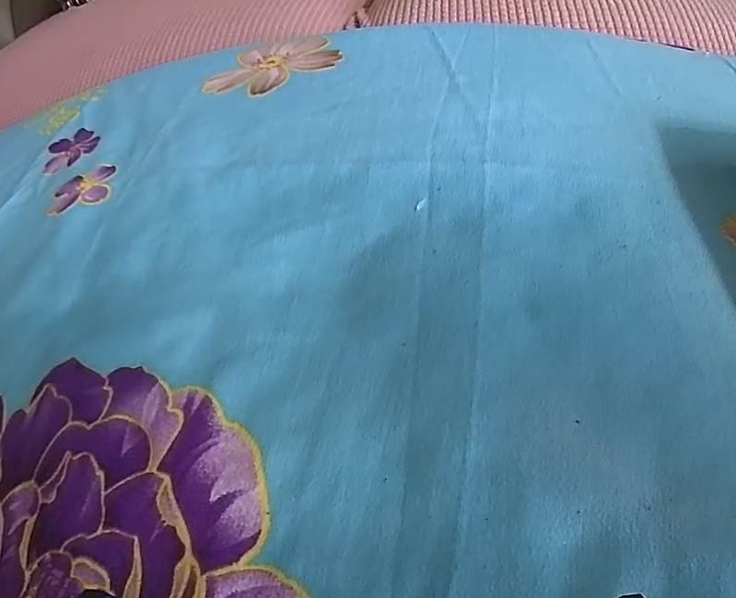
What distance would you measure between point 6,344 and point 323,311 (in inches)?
5.41

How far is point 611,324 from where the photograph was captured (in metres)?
0.165

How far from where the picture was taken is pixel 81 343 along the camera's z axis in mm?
195

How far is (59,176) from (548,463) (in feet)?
0.981

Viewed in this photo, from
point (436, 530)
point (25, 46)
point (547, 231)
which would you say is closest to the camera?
point (436, 530)

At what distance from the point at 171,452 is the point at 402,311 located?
8.3 cm

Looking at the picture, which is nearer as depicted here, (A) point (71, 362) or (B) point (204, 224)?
(A) point (71, 362)

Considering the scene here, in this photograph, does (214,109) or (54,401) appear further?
(214,109)

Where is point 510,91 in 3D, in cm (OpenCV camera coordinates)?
(7.1, -10.8, 27.1)

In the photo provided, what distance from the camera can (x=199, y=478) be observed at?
14.6cm

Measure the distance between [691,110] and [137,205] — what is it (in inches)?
10.84

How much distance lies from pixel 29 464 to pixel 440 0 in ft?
1.427

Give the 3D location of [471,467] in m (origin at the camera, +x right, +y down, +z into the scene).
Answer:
(0.027, 0.042, 0.138)

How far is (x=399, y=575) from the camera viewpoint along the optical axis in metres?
0.121

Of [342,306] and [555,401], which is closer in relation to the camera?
[555,401]

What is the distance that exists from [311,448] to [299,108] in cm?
19.9

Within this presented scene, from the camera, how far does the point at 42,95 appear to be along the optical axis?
0.475m

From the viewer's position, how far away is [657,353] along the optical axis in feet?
0.507

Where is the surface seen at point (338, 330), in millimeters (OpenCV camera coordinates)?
(-9, 10, 178)

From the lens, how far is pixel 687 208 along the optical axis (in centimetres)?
20.0

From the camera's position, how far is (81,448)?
0.159 m

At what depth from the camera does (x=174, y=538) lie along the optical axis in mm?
135

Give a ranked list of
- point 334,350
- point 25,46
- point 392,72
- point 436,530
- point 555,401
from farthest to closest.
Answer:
point 25,46
point 392,72
point 334,350
point 555,401
point 436,530
